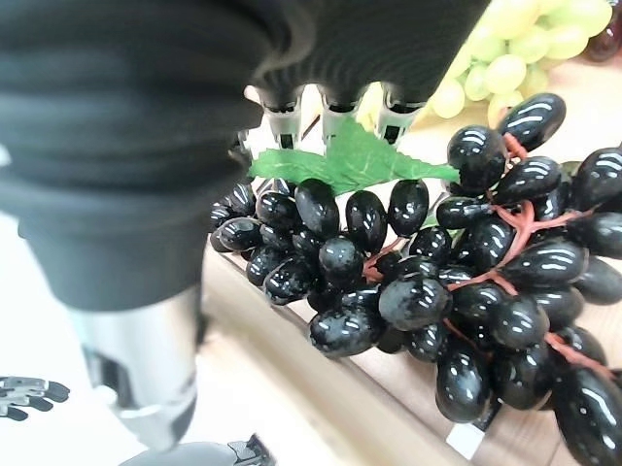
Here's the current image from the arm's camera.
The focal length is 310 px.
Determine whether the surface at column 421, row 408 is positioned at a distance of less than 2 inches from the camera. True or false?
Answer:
false
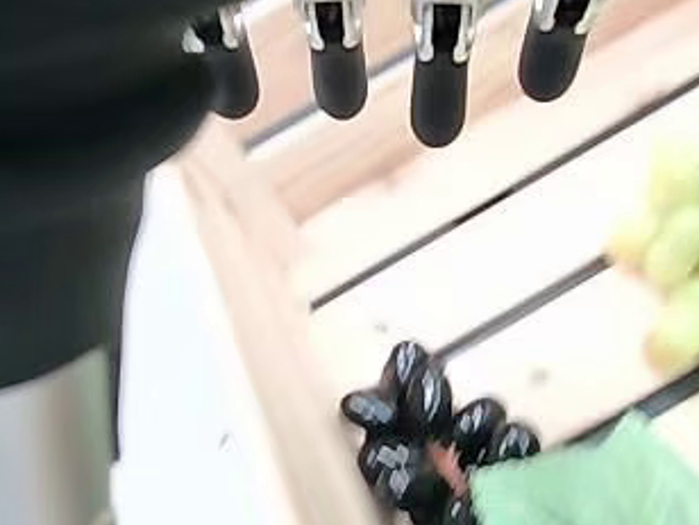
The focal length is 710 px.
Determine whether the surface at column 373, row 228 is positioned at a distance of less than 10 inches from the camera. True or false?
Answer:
false
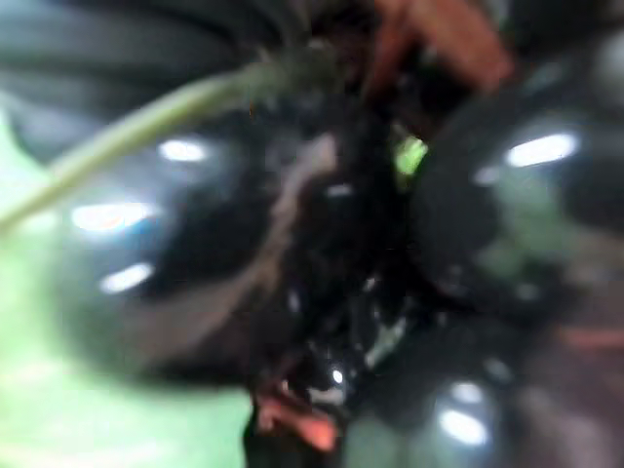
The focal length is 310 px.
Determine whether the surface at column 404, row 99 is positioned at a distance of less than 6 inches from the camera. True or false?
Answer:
true
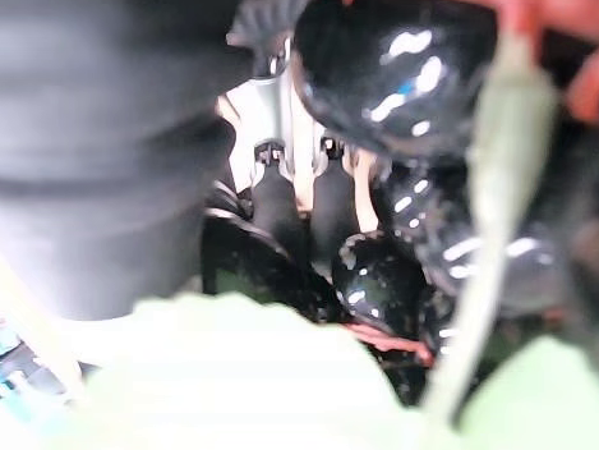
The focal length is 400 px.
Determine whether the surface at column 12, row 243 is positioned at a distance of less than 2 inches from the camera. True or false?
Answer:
false
